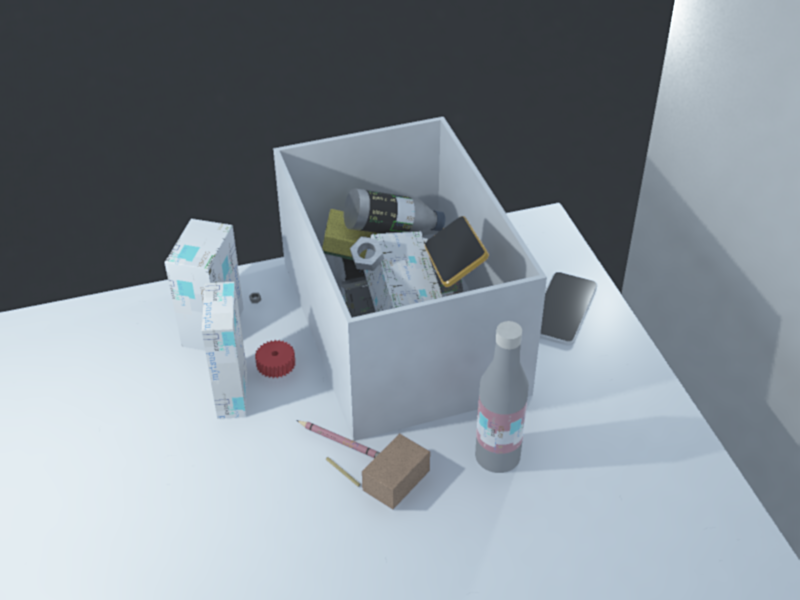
Compare the depth of the spot at 288,99 and the bottle at 389,213. Which is farther?
The spot at 288,99.
Distance of the box at 225,349 from the lens? Roughly is fine.
Estimated at 1.4m.
Camera-wise, the spot at 775,445 or the spot at 354,512, which is closer?
The spot at 354,512, I think.
